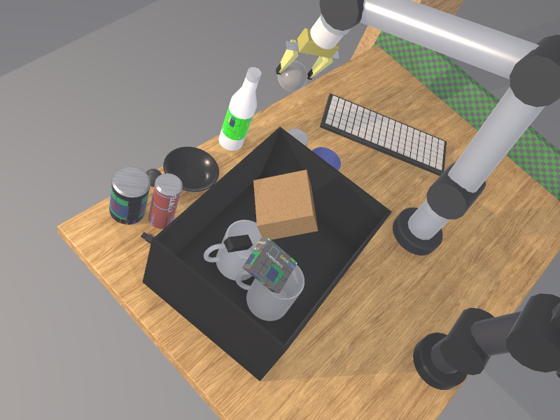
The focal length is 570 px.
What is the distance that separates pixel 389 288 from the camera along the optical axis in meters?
1.295

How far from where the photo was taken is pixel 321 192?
1.273 metres

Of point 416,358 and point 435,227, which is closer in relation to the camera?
point 416,358

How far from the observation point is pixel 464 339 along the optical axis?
3.504ft

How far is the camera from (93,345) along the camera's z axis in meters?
1.749

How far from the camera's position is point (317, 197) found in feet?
4.239

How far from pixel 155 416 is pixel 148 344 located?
0.222 m

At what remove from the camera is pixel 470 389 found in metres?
2.049

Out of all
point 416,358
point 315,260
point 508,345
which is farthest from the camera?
point 315,260

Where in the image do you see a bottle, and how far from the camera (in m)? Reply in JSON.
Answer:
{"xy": [240, 113], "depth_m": 1.274}

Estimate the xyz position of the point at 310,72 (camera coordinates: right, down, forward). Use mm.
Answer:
(73, -330, 1372)

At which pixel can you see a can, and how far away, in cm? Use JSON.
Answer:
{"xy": [164, 200], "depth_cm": 111.6}

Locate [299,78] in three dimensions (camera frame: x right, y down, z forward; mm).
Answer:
(45, -311, 1347)

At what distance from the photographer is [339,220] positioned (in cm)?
129.7

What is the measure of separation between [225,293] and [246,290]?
0.145 feet

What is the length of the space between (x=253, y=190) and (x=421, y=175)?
48.5 cm

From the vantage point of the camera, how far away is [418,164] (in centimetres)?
152.8

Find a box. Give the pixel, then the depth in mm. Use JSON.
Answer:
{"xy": [285, 205], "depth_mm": 1110}

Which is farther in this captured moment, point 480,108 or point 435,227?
point 480,108

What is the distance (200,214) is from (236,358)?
287 mm
